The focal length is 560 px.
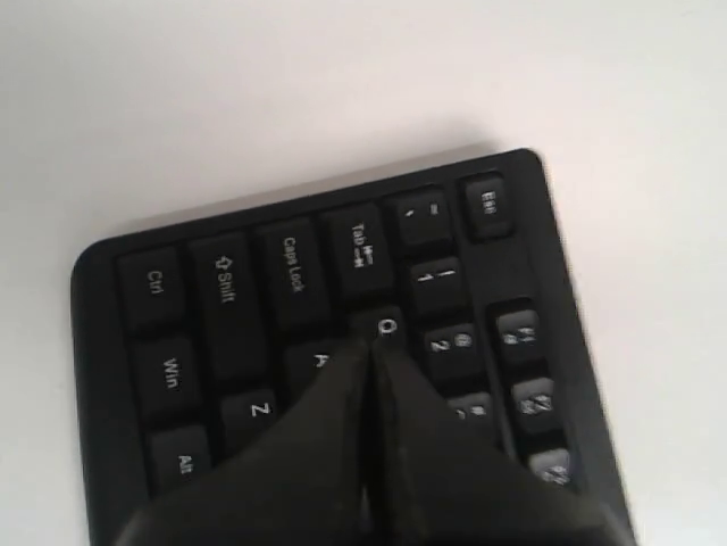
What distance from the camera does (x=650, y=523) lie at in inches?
6.49

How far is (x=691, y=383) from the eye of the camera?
0.170 m

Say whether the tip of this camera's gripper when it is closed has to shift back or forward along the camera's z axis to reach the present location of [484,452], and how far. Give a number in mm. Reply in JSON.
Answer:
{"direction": "back", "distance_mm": 48}

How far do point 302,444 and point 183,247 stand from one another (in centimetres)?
9.2

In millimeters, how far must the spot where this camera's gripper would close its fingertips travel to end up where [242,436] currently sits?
42

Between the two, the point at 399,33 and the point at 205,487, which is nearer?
the point at 205,487

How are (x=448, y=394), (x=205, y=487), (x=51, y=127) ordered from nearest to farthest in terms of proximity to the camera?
(x=205, y=487) < (x=448, y=394) < (x=51, y=127)

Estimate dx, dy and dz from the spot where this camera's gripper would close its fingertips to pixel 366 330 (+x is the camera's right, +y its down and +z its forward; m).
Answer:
(-0.001, -0.013, 0.027)

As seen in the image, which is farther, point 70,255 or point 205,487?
point 70,255

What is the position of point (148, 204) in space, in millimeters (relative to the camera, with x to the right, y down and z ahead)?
(-63, -14, 167)

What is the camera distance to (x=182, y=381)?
0.145 meters

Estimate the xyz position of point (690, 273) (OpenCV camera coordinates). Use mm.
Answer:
(100, 7, 173)

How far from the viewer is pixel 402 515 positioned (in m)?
0.054

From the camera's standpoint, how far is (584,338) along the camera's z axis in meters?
0.151

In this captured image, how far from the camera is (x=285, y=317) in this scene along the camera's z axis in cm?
14.7

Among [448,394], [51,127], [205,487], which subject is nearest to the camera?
[205,487]

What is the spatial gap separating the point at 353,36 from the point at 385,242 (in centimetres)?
7.1

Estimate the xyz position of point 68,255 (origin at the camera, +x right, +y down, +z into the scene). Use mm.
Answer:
(-85, 1, 164)

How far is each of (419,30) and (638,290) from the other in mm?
105

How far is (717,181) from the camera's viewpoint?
0.177 meters

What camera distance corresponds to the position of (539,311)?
0.494 feet

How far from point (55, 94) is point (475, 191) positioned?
12.8 cm

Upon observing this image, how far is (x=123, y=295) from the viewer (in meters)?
0.149

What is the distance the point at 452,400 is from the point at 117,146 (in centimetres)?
12.1

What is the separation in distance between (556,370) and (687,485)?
0.202ft

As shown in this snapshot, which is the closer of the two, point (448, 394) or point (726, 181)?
point (448, 394)

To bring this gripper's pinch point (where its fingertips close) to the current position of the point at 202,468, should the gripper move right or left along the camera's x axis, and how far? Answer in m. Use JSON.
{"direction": "left", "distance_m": 0.042}
